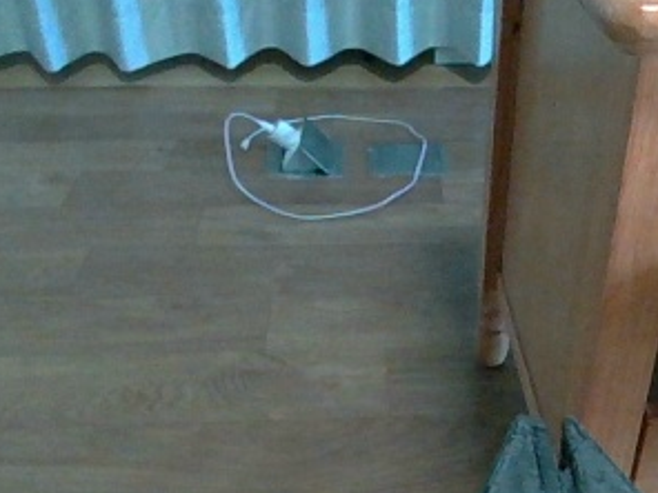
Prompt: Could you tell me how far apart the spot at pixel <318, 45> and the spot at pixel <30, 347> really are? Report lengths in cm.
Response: 81.7

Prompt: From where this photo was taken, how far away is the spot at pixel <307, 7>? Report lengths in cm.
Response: 155.7

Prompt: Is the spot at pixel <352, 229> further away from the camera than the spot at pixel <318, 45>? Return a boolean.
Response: false

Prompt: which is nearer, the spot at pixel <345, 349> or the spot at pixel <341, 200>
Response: spot at pixel <345, 349>

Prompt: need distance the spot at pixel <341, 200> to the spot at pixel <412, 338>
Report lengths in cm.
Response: 33.3

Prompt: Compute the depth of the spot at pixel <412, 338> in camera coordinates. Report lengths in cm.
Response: 98.8

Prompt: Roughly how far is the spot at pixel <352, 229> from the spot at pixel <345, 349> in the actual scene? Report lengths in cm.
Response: 25.6

